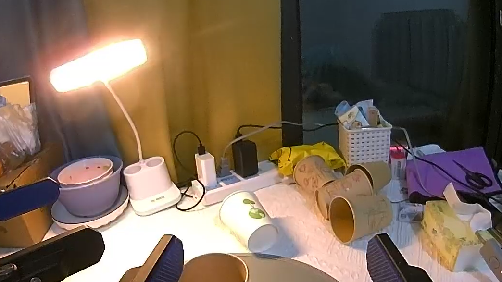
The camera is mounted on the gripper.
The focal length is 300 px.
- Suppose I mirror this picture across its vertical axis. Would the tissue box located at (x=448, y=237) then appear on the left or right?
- left
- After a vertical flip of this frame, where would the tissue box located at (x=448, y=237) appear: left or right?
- right
